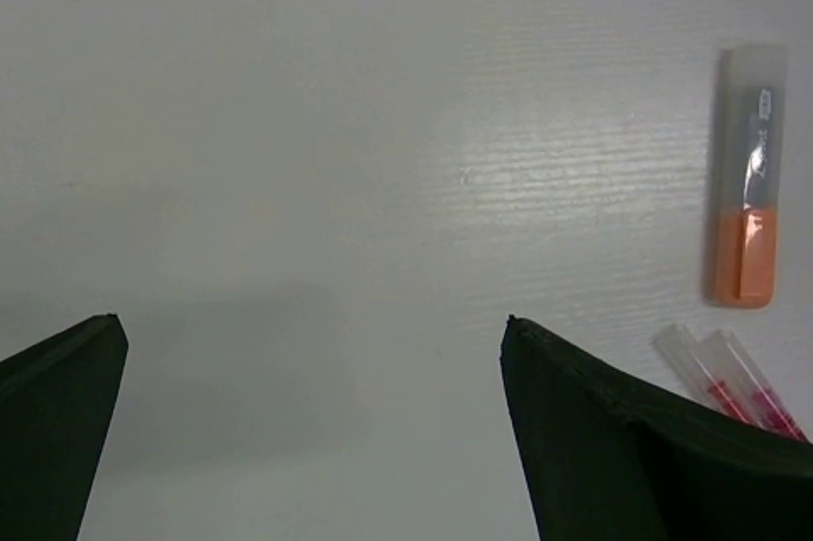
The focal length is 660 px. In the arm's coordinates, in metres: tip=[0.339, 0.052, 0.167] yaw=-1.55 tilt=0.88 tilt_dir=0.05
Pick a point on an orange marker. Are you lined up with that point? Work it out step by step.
Orange marker: pixel (744, 283)
Spot straight below the gripper: (331, 295)
Offset right in the picture ~ 0.183 m
Offset up in the picture ~ 0.004 m
Picture right, in the arm's axes = (cos(yaw), sin(yaw)) = (cos(-1.55), sin(-1.55)) = (0.021, -1.000)
Picture up, in the arm's axes = (-sin(yaw), cos(yaw)) = (1.000, 0.021)
Move = offset right * picture right + offset up * picture up = 0.183 * (0.021, -1.000) + 0.004 * (1.000, 0.021) = (0.008, -0.183) m
Target = tip + move = (0.339, 0.052) + (0.008, -0.183) = (0.347, -0.131) m
Distance to move = sqrt(0.008**2 + (-0.183)**2) = 0.183 m
Lined up (within 0.02 m)? 0.183 >= 0.02, so no
